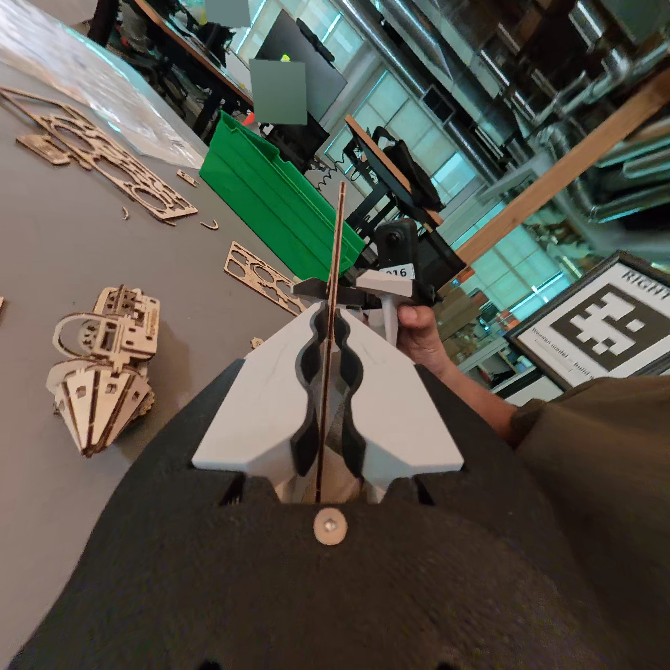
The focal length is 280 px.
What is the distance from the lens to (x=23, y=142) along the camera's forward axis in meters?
0.24

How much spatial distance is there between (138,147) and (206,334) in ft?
1.05

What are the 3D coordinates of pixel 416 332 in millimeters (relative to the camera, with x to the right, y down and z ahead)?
(80, -2, 273)

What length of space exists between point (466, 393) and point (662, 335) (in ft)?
1.83

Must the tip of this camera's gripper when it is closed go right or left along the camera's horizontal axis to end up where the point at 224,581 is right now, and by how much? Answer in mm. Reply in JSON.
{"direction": "left", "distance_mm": 17}

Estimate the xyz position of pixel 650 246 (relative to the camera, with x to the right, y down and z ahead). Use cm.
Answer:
(315.8, -88.3, 281.6)

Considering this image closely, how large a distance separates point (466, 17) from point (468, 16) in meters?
0.02

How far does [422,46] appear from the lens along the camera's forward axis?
4100 mm

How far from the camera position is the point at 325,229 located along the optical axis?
444mm

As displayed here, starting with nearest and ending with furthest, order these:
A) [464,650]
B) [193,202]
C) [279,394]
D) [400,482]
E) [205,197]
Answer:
[464,650], [400,482], [279,394], [193,202], [205,197]

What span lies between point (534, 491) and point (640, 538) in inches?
7.24

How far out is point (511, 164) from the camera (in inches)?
183.67

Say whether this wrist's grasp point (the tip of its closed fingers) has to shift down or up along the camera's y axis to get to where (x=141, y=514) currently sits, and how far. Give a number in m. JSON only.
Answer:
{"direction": "down", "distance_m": 0.050}

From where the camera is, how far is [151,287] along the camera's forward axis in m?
0.24

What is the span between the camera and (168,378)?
0.20m

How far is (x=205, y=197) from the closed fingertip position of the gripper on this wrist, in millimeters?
396

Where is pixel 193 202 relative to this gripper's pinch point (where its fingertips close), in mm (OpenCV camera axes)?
(-199, -171, 241)

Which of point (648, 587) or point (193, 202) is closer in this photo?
point (648, 587)

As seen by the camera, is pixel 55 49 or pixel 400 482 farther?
pixel 55 49

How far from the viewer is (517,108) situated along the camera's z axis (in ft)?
11.52

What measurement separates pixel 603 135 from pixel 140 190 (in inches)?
125.47

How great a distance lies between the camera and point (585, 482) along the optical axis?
7.86 inches

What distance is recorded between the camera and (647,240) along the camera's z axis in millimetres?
2932

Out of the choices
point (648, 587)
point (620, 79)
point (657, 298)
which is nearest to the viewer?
point (648, 587)

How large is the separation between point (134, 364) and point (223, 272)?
210 millimetres

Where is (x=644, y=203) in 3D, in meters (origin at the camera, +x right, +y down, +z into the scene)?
(2.881, -1.225, 2.621)
